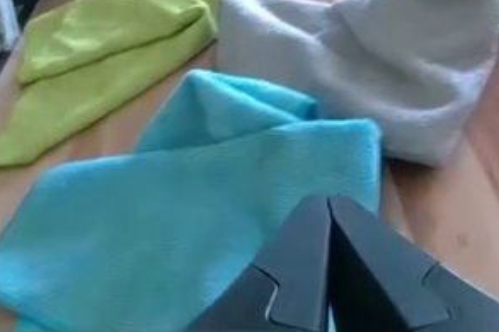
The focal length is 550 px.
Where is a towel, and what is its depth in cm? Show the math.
Location: (138, 230)
Edges: (10, 309), (317, 119)
Apparent size = √((317 - 10)² + (309 - 119)²) = 361 px
Real size ≈ 18.6 cm
Distance from the camera = focal length × real size / apparent size = 550 × 18.6 / 361 = 28.3 cm
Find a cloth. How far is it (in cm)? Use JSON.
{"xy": [389, 51], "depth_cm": 31.9}
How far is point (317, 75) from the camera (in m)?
0.32
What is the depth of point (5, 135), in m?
0.42
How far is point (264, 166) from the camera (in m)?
0.28
